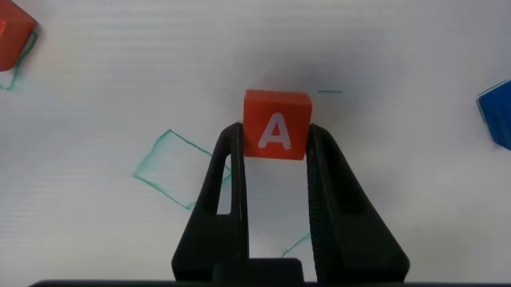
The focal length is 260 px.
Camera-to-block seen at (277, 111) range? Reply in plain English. Estimated at 11.5 centimetres.
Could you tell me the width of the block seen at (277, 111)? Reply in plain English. It's about 3.0 centimetres across.
